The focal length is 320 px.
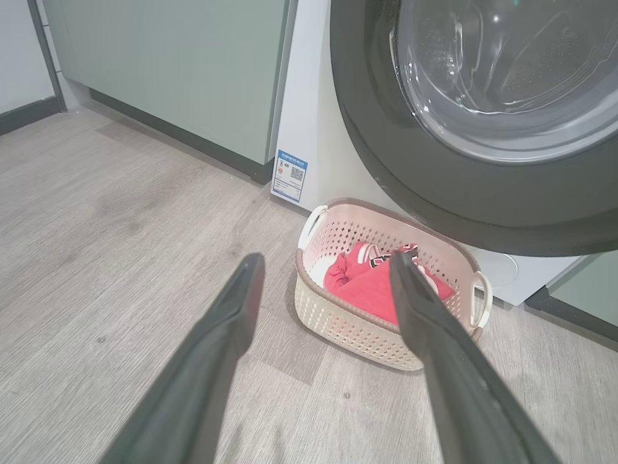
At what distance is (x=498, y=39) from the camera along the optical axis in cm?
42.3

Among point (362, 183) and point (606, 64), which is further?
point (362, 183)

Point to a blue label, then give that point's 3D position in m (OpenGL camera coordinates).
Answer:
(290,174), at (-0.039, 0.123, -0.697)

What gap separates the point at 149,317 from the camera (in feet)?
1.717

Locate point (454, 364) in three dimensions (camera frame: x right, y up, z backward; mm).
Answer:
(30, -27, -61)

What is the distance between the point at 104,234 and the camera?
0.627 metres

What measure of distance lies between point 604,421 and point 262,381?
0.660 m

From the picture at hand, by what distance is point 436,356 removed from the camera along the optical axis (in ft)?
0.215

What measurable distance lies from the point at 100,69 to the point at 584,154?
3.163 ft

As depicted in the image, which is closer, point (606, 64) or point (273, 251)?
point (606, 64)

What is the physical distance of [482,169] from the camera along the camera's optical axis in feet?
1.477

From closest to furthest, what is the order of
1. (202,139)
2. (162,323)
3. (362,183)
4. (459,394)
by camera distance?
(459,394), (162,323), (362,183), (202,139)

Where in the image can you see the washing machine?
(317, 129)

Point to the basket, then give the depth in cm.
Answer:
(344, 328), 46.8 cm

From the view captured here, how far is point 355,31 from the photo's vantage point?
441 mm

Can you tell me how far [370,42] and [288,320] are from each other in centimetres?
46.0

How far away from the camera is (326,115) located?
1.875ft

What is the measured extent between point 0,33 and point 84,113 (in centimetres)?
23.6

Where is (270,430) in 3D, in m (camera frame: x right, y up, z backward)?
(-0.055, -0.280, -0.434)

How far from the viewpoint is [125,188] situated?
72.7cm
